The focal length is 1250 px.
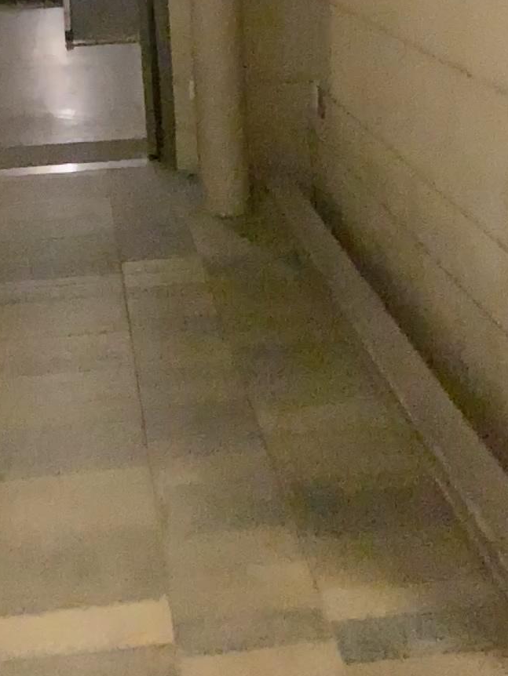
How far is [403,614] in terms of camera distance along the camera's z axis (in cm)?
254

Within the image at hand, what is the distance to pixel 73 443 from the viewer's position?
3.27 metres

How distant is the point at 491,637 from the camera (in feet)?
8.06

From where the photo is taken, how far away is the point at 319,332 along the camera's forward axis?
3.96m

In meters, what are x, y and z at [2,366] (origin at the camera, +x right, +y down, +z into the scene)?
(-0.76, 0.09, 3.75)

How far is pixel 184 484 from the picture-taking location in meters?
3.06

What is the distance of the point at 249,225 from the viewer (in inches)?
195

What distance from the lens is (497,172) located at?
3.21 m

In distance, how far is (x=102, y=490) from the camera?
3.04m

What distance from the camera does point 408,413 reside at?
334 centimetres

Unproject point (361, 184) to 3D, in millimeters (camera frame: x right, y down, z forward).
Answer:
(398, -569, 4633)
